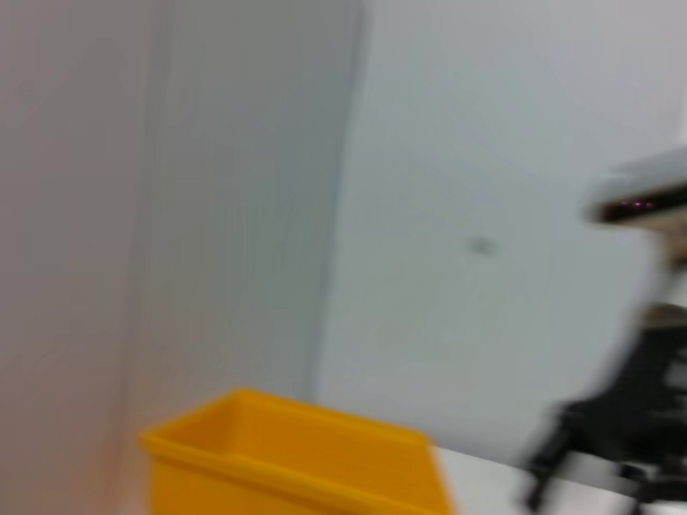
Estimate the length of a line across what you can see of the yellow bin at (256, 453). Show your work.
Real size ~ 22.0 cm
Edge pixels: (149, 452), (430, 452)
Size in pixels = 430 - 149 = 281 px
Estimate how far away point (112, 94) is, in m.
0.455
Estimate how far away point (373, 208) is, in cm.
86.5
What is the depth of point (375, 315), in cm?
87.6
